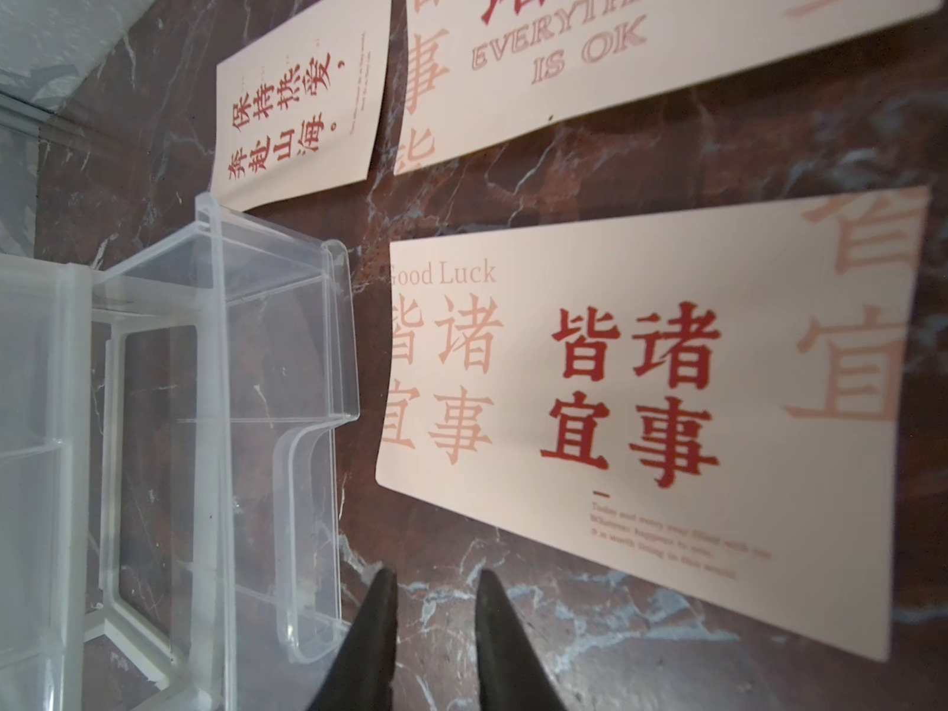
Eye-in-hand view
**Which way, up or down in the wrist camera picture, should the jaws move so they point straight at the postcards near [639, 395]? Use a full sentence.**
In the camera picture, the vertical way to aim at the postcards near [639, 395] is up.

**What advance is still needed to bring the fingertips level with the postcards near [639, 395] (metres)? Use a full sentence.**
Depth-wise, along the approach, the postcards near [639, 395] lies in front of the fingers by 0.037 metres.

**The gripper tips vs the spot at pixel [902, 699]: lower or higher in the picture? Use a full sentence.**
In the picture, the gripper tips appear higher than the spot at pixel [902, 699].

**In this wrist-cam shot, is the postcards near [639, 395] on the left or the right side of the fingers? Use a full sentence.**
To reach the postcards near [639, 395], the hand has to go right.

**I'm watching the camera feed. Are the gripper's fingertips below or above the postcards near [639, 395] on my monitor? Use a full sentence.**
The gripper's fingertips appear below the postcards near [639, 395] in the 2D image.

